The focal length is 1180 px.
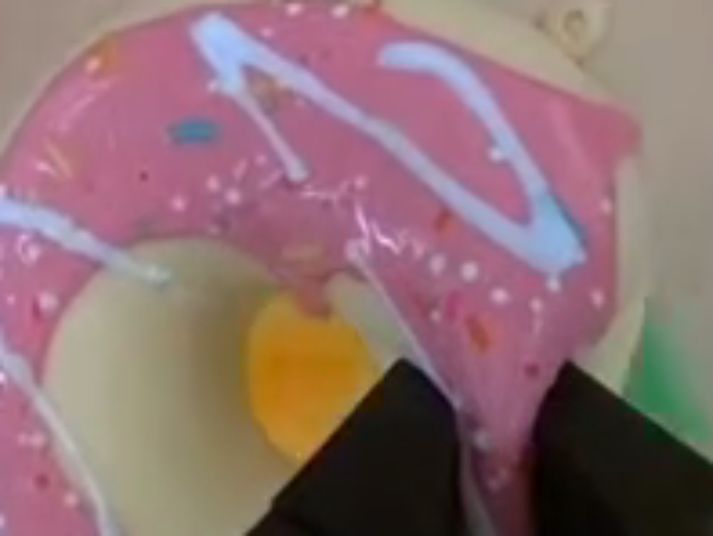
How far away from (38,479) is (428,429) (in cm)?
4.2

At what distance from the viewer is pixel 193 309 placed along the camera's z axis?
0.363 feet

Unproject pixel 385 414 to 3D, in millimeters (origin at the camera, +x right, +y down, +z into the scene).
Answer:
(2, 11, 91)

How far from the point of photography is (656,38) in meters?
0.23

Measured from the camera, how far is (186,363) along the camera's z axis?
4.40 inches

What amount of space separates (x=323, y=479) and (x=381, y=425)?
0.01 metres

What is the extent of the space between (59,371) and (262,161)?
0.093 feet

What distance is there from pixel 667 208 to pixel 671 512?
155mm

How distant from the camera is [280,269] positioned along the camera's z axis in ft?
0.34

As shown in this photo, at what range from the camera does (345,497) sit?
0.252 feet

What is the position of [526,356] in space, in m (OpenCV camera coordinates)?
(0.013, 0.007, 0.093)

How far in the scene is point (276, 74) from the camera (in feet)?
0.33

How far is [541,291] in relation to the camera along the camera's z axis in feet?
0.31

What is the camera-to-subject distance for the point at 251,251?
0.10 metres

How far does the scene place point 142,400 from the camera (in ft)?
0.36

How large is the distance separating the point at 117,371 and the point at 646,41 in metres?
0.15

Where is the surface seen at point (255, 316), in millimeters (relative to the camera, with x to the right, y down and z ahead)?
(-10, 5, 113)

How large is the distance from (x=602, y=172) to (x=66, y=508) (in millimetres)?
57
